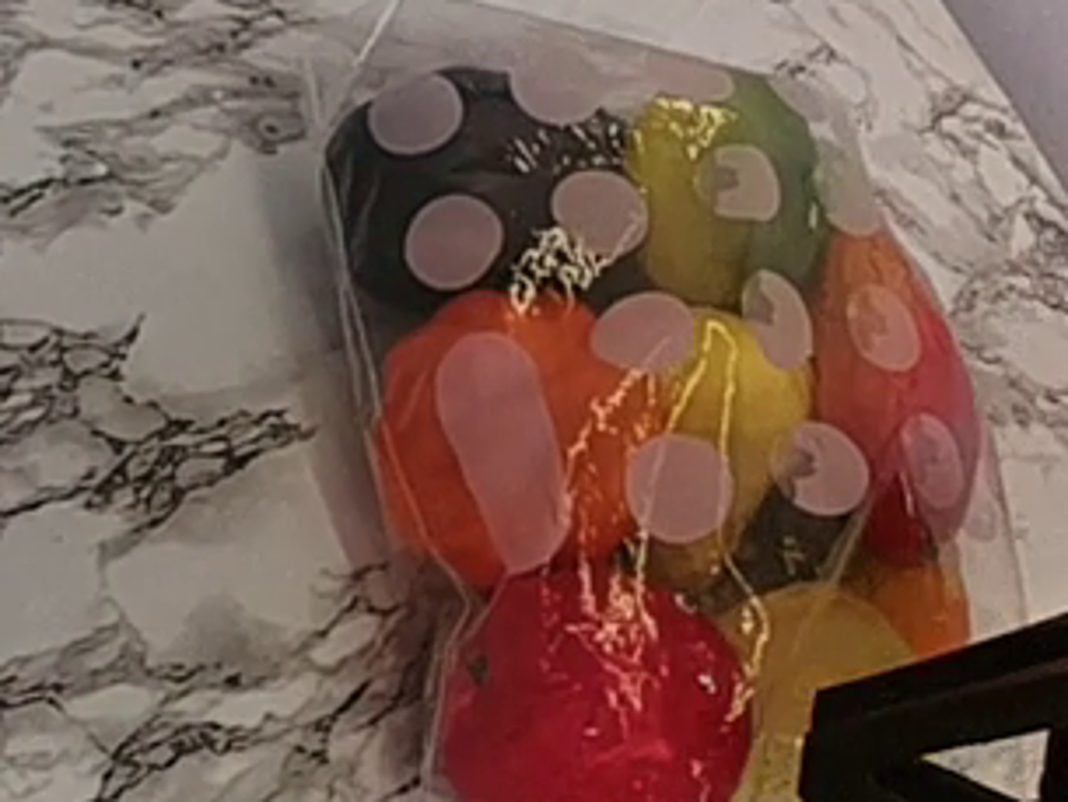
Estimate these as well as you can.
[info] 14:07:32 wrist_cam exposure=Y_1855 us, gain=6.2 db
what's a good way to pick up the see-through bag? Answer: pinch a loose fold of plastic
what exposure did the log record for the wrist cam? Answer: Y_1855 us
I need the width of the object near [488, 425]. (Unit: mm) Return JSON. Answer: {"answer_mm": 64}
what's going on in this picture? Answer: a clear bag with pale dots, filled with colorful rounded items, is lying on a marble-patterned surface.
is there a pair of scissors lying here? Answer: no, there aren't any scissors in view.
